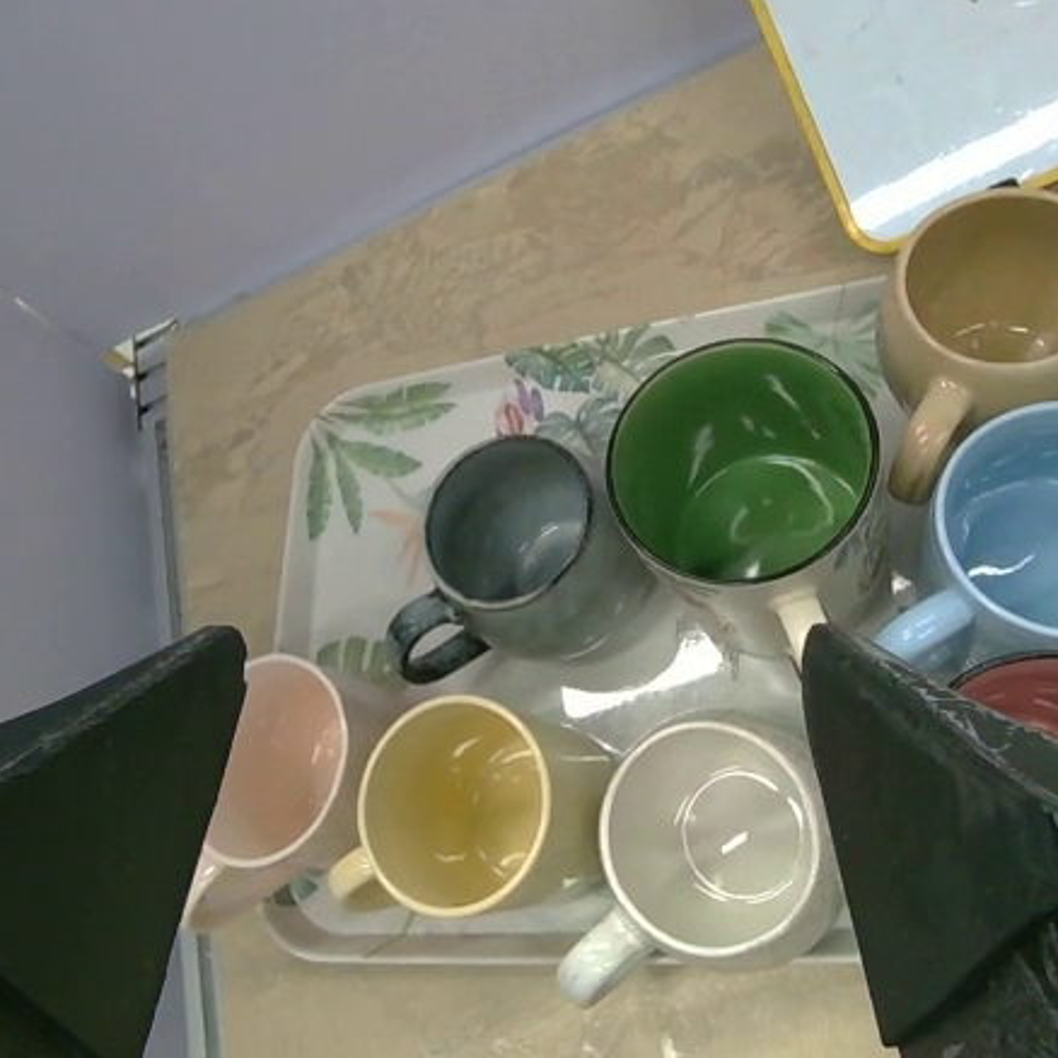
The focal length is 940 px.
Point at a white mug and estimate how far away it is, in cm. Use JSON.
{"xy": [713, 829], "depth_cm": 40.6}
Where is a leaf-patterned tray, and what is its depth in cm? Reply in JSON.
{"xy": [380, 443], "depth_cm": 55.5}
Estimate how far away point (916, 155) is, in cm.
45.6
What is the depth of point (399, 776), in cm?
37.9
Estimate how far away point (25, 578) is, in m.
0.529
